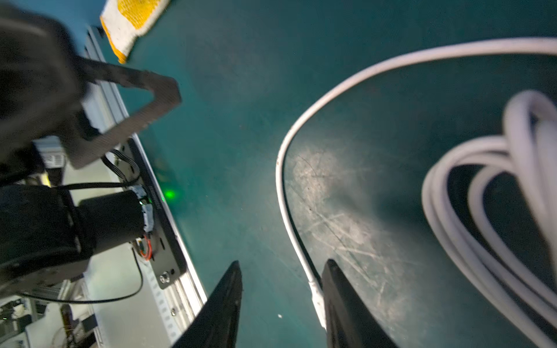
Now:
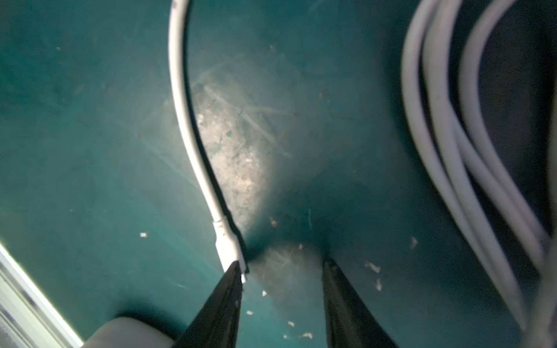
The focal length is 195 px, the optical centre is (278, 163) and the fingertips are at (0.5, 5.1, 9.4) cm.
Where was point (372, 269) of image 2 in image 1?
out of view
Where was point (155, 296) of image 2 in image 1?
out of view
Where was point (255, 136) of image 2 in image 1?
[346, 265]
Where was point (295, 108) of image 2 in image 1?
[371, 251]
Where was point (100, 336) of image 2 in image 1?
out of view
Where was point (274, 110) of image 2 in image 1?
[358, 251]
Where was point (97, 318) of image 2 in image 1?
out of view
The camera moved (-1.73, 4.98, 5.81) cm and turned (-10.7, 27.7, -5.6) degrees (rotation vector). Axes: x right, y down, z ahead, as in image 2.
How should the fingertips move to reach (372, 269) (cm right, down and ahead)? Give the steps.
In image 1: out of view, so can't triangulate
Depth by eye ≈ 9.5 cm
Right of the camera ≈ 4.6 cm
Down from the camera ≈ 4.8 cm
From the fingertips = (right, down, depth) − fingertips = (4.6, 4.8, 9.5) − (0.5, 5.1, 9.4) = (4.1, -0.3, 0.1) cm
Is that point where the fingertips would close? maybe
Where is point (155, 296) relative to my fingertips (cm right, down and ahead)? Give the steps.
In image 1: out of view, so can't triangulate
Depth by eye ≈ 11.8 cm
Right of the camera ≈ -7.5 cm
Down from the camera ≈ 7.5 cm
From the fingertips = (right, down, depth) − fingertips = (-7.5, 7.5, 11.8) − (0.5, 5.1, 9.4) = (-8.0, 2.4, 2.4) cm
Is that point where the fingertips would close? no
